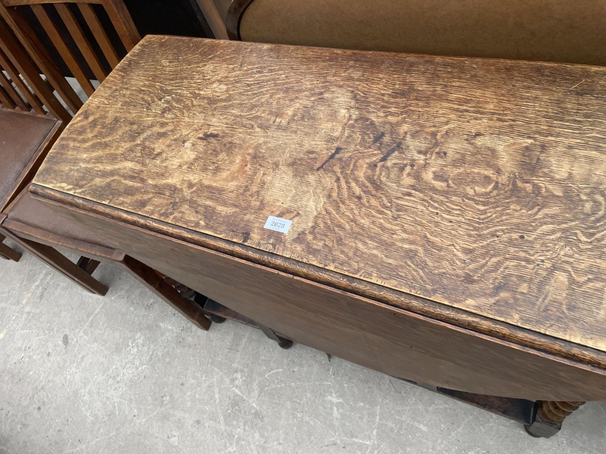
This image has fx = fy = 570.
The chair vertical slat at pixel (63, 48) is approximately 3 cm in width.
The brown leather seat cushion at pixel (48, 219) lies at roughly 172 cm from the camera.
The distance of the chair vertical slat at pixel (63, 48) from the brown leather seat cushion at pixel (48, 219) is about 50 cm.
